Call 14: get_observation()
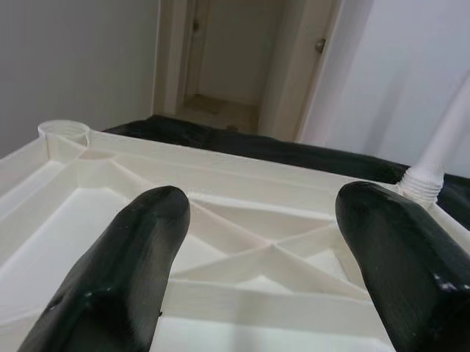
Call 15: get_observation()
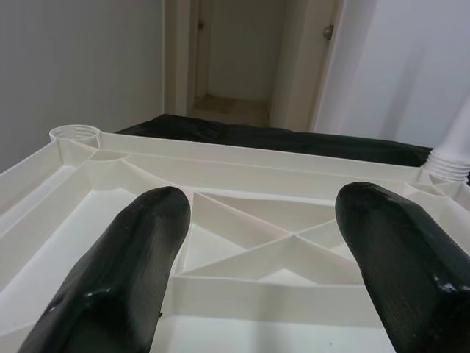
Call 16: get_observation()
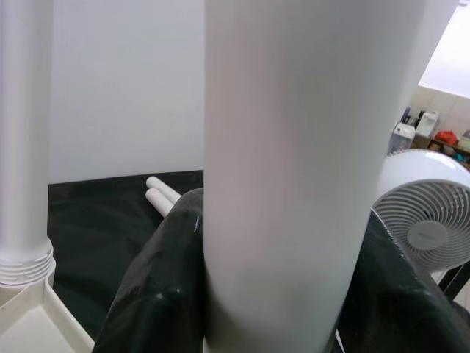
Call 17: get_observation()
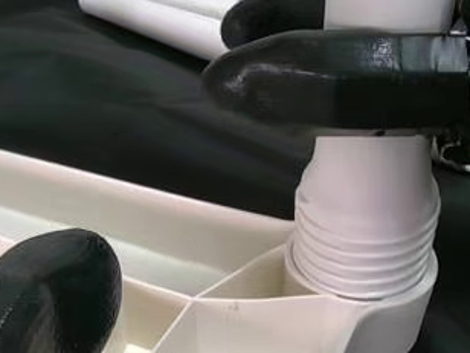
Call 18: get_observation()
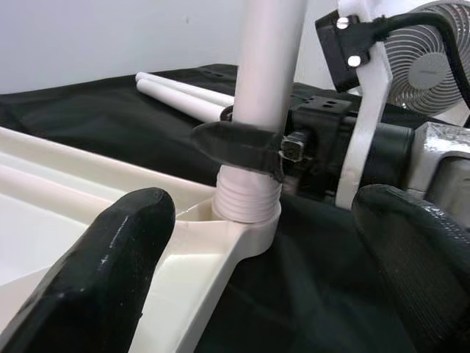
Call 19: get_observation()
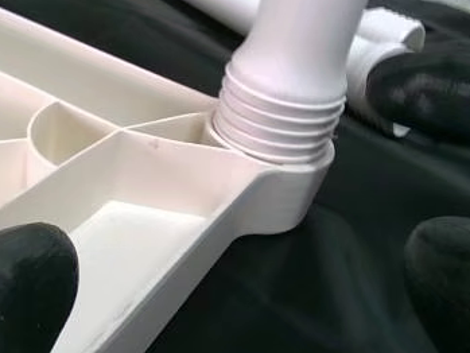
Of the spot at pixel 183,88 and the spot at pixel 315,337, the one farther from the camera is the spot at pixel 183,88.
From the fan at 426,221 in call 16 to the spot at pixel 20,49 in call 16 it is 68 cm.
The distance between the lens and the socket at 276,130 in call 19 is 21 cm.
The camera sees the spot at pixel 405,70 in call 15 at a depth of 57 cm.
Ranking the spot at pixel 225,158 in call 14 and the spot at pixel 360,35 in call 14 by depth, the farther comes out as the spot at pixel 360,35 in call 14.
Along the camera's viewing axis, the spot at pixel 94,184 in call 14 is 31 cm out.
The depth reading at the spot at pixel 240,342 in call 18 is 17 cm.
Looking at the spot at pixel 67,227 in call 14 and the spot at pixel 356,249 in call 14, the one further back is the spot at pixel 67,227 in call 14.
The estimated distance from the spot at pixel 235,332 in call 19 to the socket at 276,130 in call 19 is 8 cm.
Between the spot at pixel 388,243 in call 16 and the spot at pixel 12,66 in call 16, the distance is 27 cm.
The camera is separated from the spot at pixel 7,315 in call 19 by 7 cm.
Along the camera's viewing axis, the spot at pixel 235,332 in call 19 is 19 cm out.
